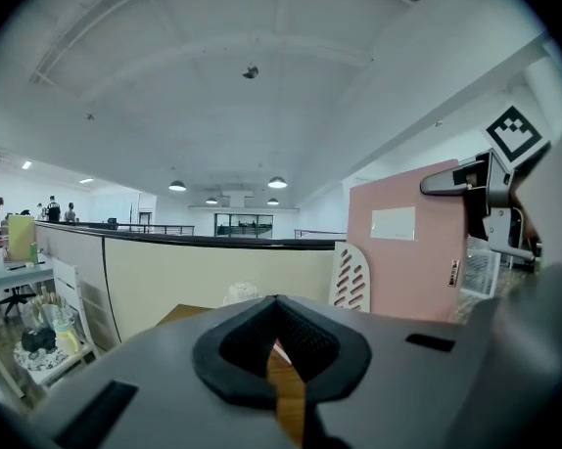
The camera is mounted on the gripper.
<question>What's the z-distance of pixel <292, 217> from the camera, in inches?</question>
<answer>Close to 282.2 in.</answer>
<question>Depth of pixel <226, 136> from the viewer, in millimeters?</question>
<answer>It's about 3371 mm away.</answer>
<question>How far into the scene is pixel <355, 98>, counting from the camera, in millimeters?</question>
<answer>About 1957 mm.</answer>
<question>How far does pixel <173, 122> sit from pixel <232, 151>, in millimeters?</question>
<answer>My estimate is 1834 mm.</answer>
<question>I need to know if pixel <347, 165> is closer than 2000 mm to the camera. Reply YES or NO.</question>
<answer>NO</answer>
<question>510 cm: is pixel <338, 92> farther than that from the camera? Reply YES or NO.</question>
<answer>NO</answer>
